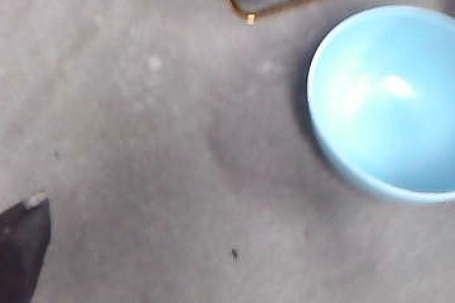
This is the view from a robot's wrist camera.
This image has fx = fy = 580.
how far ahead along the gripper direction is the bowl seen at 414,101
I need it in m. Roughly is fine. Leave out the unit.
0.24

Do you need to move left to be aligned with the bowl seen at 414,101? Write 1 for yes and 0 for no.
0

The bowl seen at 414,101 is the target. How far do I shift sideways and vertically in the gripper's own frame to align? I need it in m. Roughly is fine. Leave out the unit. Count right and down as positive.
(0.10, 0.08)

